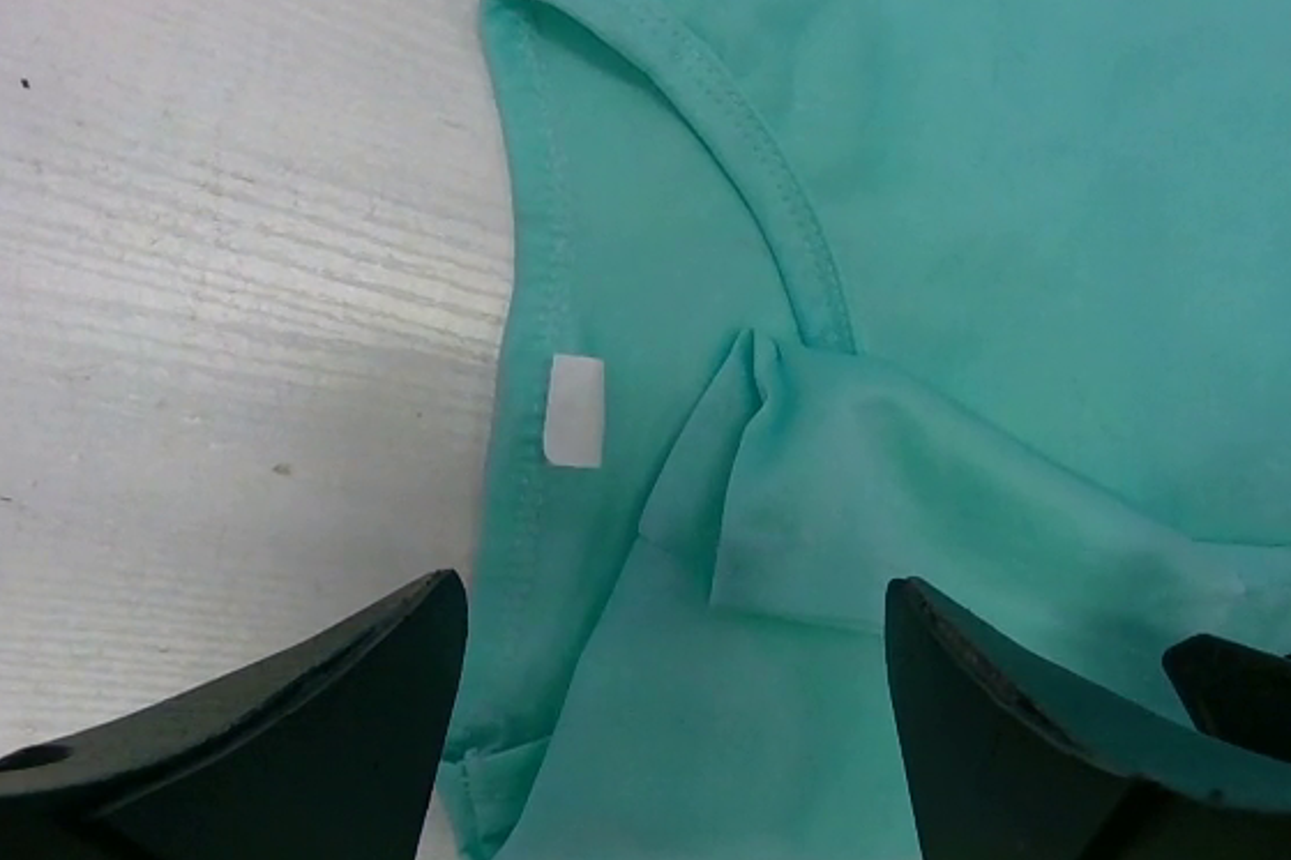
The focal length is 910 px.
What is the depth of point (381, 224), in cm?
20.2
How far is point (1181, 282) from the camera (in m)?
0.267
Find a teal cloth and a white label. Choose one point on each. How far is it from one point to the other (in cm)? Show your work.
Teal cloth: at (1001, 263), depth ≈ 24.7 cm
White label: at (577, 379), depth ≈ 21.5 cm
Difference across the image ≈ 11.6 cm
Depth difference = 24.7 - 21.5 = 3.2 cm
Distance = sqrt(difference across the image^2 + depth difference^2) = sqrt(11.6^2 + 3.2^2) = 12.0 cm
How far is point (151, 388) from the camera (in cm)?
19.1
